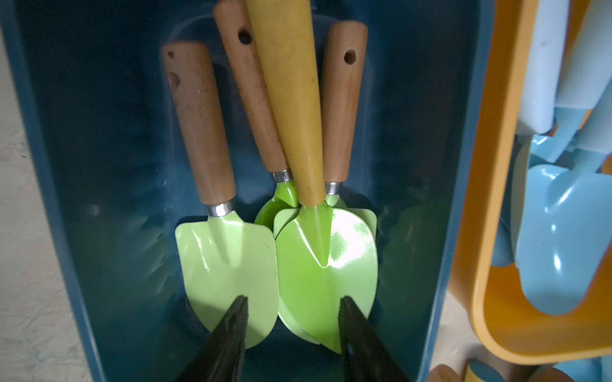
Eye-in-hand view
What's the sideways correction so the jaws line up with the green-bladed shovel at (226, 248)? (Unit: millimetres)

I'd say 48 millimeters left.

distance from fingertips to the yellow handle at (281, 19)? (Unit: millimetres)

The fingertips are 110 millimeters from the yellow handle at (281, 19).

gripper-frame offset to the dark blue bin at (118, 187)? (Unit: millimetres)

87 millimeters left, 41 millimeters up and 30 millimeters forward.

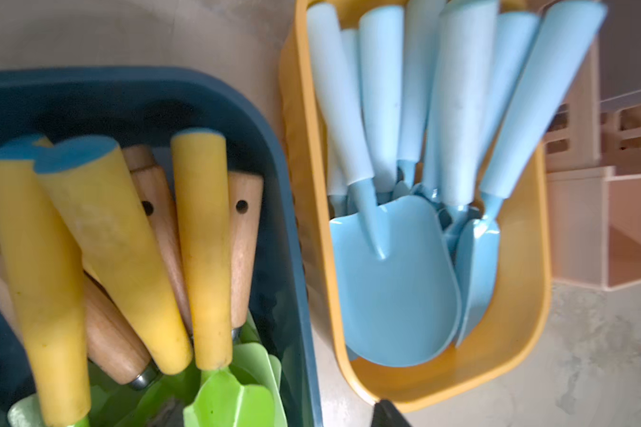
What's the sideways correction so the jaws line up with the blue shovel at (572, 20)? (Unit: millimetres)

I'd say 153 millimeters right.

distance from fingertips to the handle at (247, 184)? (Unit: millimetres)

The fingertips are 94 millimeters from the handle at (247, 184).

